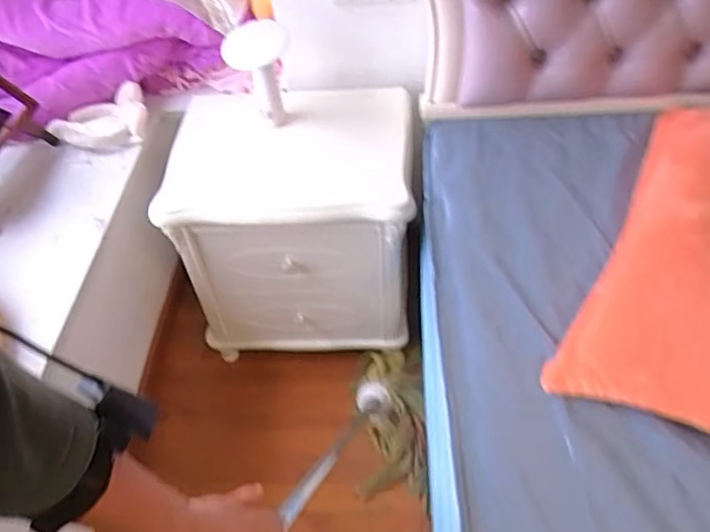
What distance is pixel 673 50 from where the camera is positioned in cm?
112.2

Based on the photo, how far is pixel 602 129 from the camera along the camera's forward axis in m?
1.17

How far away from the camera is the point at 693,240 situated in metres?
0.89

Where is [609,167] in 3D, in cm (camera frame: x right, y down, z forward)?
(45.1, -17.4, 107.9)

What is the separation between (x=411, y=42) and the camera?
124.6 centimetres

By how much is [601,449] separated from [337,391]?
2.220ft

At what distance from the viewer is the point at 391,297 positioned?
1270mm

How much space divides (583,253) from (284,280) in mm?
587

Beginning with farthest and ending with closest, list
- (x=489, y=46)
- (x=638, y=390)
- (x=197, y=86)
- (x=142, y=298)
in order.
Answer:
1. (x=197, y=86)
2. (x=142, y=298)
3. (x=489, y=46)
4. (x=638, y=390)

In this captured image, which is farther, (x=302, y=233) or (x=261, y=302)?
(x=261, y=302)

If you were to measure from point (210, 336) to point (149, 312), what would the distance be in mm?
218

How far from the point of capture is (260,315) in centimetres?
135.7

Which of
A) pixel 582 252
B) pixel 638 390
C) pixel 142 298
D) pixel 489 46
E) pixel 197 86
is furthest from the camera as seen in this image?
pixel 197 86

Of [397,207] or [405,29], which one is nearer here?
[397,207]

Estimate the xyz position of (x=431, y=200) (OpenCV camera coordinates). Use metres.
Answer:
(0.137, -0.117, 1.097)

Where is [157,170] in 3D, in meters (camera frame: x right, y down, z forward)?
(-0.409, -0.197, 1.262)

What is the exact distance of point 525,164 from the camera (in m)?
1.09

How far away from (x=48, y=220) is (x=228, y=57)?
46.2 cm

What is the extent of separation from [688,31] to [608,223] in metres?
0.39

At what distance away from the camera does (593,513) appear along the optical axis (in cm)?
78.5

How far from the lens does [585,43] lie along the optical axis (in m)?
1.11

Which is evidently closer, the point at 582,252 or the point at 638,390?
the point at 638,390

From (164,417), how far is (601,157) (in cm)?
107.1
